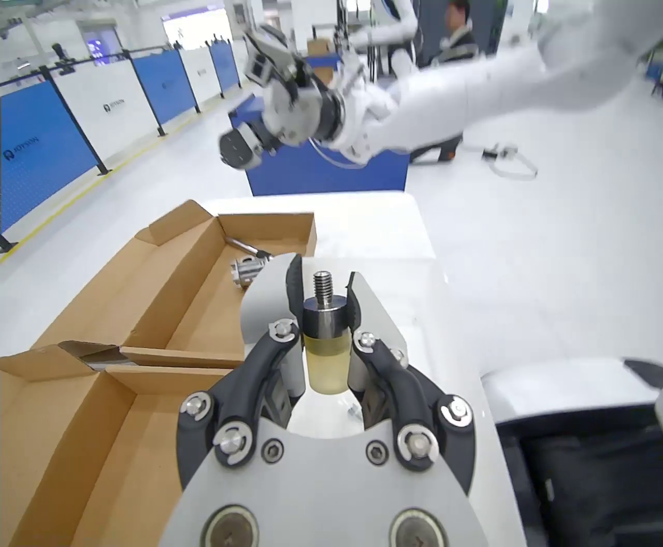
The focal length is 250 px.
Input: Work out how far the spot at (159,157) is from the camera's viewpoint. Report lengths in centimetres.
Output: It's 306.2 cm away.
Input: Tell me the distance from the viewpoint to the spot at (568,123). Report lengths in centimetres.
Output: Looks like 282.4 cm.
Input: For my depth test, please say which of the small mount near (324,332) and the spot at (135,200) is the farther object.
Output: Looks like the spot at (135,200).
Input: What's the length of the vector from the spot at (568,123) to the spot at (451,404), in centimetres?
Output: Around 458.6 cm, point to point.
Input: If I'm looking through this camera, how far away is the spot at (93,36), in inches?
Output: Approximately 129.8 in.
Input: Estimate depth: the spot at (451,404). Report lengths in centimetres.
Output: 7.2 cm from the camera.
